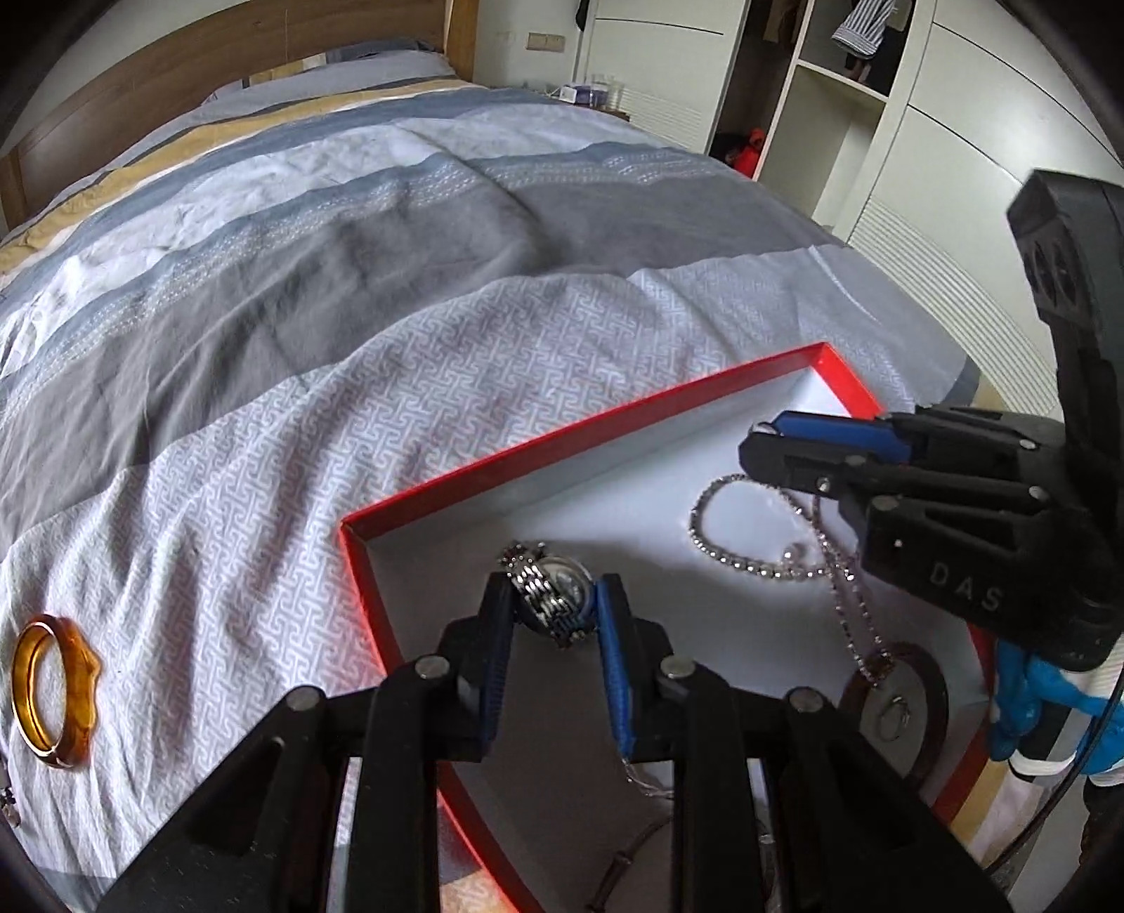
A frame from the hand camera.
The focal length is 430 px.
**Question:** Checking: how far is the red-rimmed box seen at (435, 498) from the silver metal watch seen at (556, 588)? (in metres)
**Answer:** 0.043 metres

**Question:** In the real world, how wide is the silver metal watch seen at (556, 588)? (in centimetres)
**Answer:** 2.2 centimetres

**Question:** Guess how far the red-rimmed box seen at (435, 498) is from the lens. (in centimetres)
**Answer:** 11.3 centimetres

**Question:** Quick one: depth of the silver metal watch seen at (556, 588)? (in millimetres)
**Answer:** 123 millimetres

